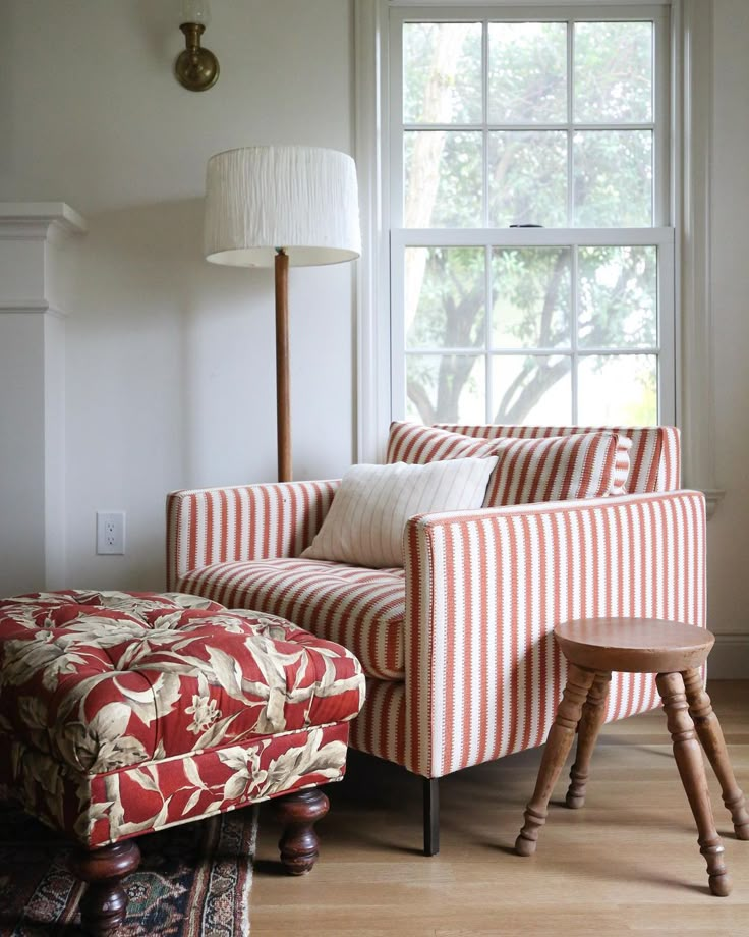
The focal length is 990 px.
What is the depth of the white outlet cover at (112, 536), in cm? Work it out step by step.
Edge pixels: (110, 511), (110, 555)
Real size ≈ 13.4 cm
Size in the image = 555 - 511 = 44 px
Depth = focal length * real size / size in the image = 990 * 13.4 / 44 = 301.5 cm
